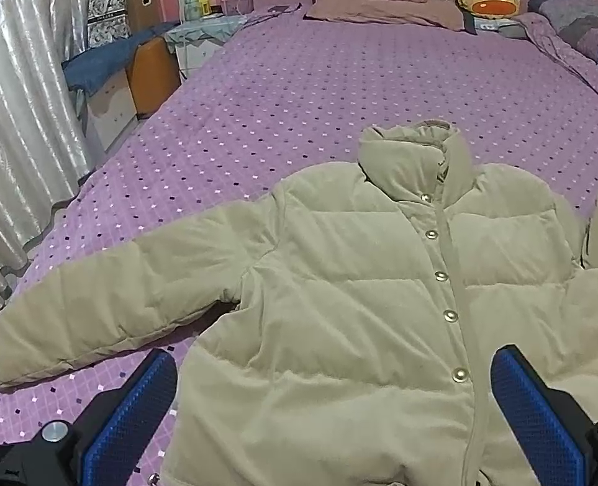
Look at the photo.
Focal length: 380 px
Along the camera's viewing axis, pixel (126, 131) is 161.7 centimetres out.
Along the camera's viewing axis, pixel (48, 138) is 113.7 centimetres out.
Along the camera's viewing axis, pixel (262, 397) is 29.8 centimetres out.
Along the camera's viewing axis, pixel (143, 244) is 44.4 centimetres out.
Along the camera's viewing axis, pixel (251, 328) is 34.5 centimetres out.
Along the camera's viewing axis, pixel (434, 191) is 45.3 centimetres out.
